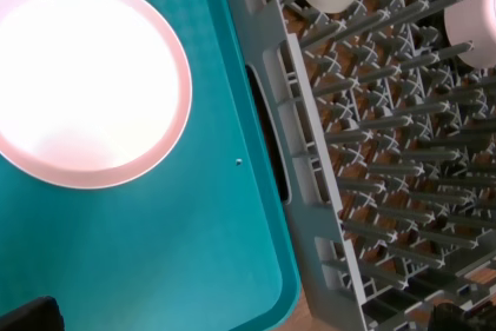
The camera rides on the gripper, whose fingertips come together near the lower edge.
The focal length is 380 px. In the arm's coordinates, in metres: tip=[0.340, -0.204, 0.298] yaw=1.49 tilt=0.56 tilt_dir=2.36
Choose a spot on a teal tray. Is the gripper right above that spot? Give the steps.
Teal tray: at (157, 253)
Where the gripper would land: (129, 204)
Offset right in the picture ≈ 0.027 m
Offset up in the picture ≈ -0.051 m
Picture right, in the arm's axes = (cos(yaw), sin(yaw)) = (cos(1.49), sin(1.49)) = (0.081, 0.997)
Picture up, in the arm's axes = (-sin(yaw), cos(yaw)) = (-0.997, 0.081)
Move = offset right × picture right + offset up × picture up = 0.027 × (0.081, 0.997) + (-0.051) × (-0.997, 0.081) = (0.053, 0.023) m
Target = tip + move = (0.340, -0.204) + (0.053, 0.023) = (0.393, -0.181) m
Distance to move = √(0.053² + 0.023²) = 0.058 m
Lined up (within 0.02 m)? 0.058 ≥ 0.02, so no
